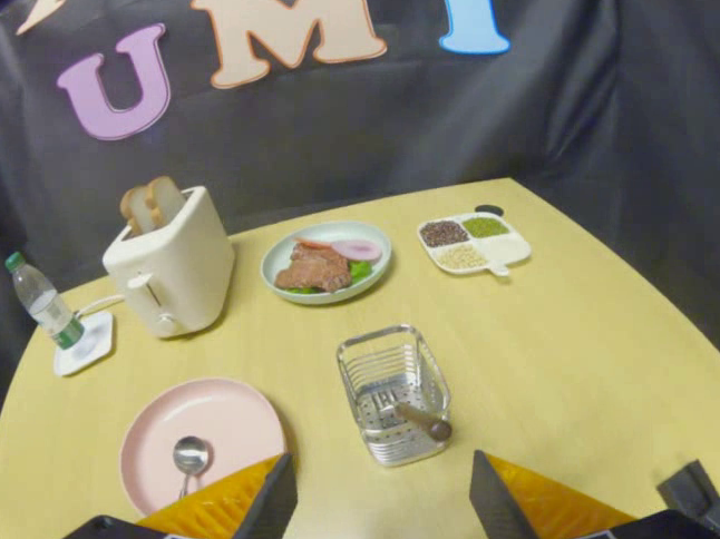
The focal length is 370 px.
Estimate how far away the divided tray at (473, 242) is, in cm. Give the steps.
True span ≈ 17.5 cm
Edges: (422, 240), (531, 248)
Span in pixels = √((531 − 422)² + (248 − 240)²) = 109 px
Distance from the camera = focal length × true span ÷ span in pixels = 370 × 17.5 ÷ 109 = 59.4 cm
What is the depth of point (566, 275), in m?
0.506
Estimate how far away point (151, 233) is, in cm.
38.7
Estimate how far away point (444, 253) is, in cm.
54.2
